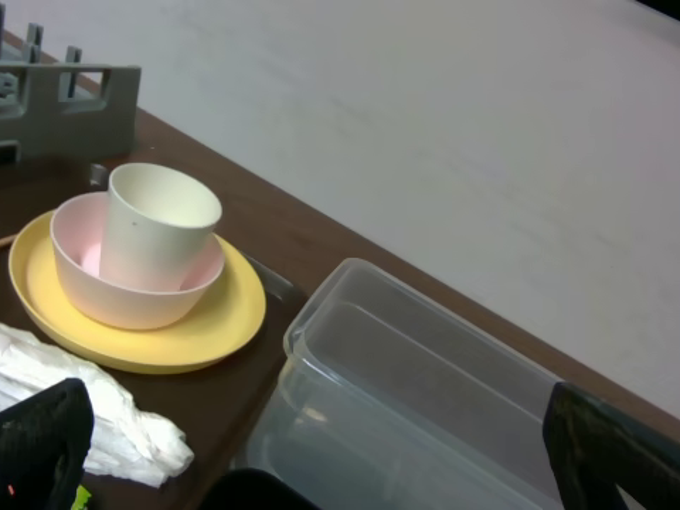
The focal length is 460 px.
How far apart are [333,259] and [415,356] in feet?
0.76

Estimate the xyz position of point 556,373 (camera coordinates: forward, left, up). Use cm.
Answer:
(56.8, -25.9, -14.2)

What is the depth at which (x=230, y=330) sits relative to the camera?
1.127 feet

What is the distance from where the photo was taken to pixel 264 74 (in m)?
0.59

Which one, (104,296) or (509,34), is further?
(509,34)

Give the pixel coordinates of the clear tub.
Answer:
(429,383)

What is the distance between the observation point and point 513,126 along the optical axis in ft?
1.78

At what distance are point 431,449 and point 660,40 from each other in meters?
0.50

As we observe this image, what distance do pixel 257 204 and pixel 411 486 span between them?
0.41m

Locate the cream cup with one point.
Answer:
(153, 213)

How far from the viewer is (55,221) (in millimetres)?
286

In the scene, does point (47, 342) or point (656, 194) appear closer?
point (47, 342)

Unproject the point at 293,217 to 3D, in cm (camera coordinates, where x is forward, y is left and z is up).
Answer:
(58.5, 5.9, 4.8)

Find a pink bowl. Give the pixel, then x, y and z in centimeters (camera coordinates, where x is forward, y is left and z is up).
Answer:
(129,306), at (28.3, 13.3, -3.3)

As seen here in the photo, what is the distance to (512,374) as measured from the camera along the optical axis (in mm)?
312

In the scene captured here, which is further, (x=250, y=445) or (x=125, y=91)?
(x=125, y=91)

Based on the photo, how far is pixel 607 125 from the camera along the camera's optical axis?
1.703 feet

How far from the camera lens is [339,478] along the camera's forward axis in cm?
23.9

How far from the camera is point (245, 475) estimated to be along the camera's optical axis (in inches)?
8.68

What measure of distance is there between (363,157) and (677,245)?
37.8 cm
